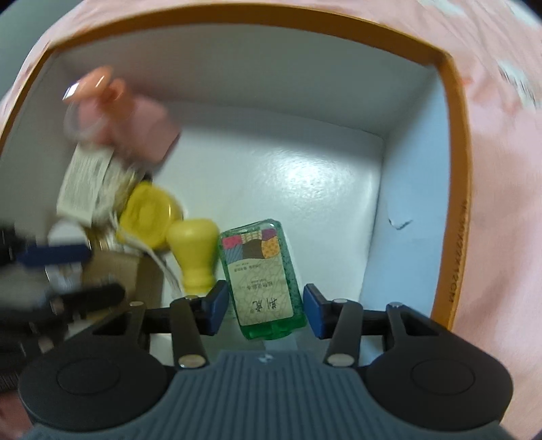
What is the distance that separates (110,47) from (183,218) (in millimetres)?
156

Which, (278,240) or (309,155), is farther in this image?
(309,155)

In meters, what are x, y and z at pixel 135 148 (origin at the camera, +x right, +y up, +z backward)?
(-0.104, 0.064, -0.176)

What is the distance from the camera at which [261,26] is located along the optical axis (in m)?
0.109

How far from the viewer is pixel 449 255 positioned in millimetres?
82

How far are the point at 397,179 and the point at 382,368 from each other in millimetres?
138

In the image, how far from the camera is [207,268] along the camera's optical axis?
175 millimetres

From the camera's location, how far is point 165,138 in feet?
0.644

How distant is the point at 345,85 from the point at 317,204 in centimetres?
9.2

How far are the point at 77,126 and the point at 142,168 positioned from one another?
0.081m

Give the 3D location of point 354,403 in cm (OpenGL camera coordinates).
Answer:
(1.8, -3.5, -4.0)

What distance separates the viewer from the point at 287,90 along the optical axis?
169 mm

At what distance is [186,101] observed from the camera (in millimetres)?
209

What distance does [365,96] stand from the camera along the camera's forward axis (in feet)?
0.493

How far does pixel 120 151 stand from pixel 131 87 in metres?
0.066

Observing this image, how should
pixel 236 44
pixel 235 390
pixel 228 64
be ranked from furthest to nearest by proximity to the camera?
pixel 228 64 → pixel 236 44 → pixel 235 390

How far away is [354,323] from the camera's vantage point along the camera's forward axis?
7.8cm

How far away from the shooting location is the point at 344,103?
16.6 centimetres

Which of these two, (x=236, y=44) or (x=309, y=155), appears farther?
(x=309, y=155)

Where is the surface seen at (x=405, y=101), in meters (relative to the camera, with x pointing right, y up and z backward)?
(0.094, 0.086, -0.138)

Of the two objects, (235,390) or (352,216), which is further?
(352,216)

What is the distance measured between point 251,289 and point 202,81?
0.161 metres

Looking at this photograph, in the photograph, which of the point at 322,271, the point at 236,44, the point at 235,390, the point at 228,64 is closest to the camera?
the point at 235,390
